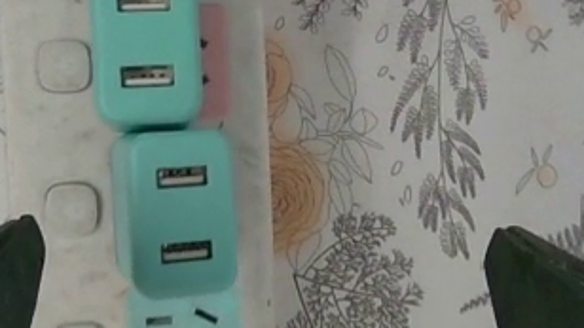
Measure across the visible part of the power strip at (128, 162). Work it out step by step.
Real span ≈ 7.6 cm
Opposite edges: (7, 163), (265, 161)
Span in pixels = √((265 − 7)² + (163 − 161)²) = 258 px
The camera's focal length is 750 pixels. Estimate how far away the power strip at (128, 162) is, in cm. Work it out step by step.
Distance = focal length × real span / span in pixels = 750 × 7.6 / 258 = 22.1 cm
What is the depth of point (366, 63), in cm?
26.4
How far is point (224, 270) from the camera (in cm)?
18.1
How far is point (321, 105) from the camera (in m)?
0.262
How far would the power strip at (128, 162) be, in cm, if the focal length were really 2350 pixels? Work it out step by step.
Distance = focal length × real span / span in pixels = 2350 × 7.6 / 258 = 69.2 cm
